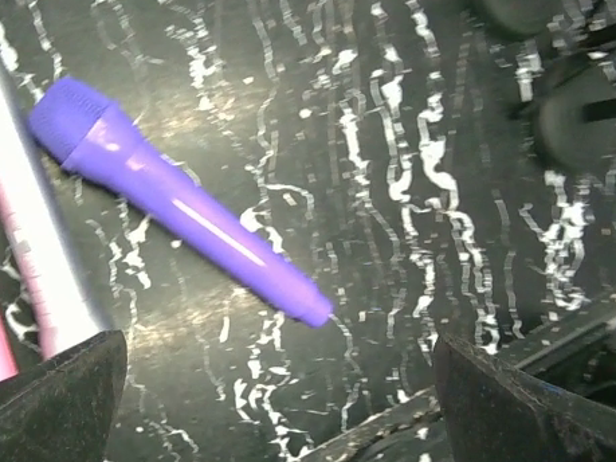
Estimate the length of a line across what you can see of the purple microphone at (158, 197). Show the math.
Physical size ≈ 20.6 cm
Endpoints: (45, 94), (285, 313)
Apparent size = √((285 - 45)² + (313 - 94)²) = 325 px
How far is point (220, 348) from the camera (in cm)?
38.7
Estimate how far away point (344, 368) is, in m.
0.43
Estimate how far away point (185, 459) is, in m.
0.39
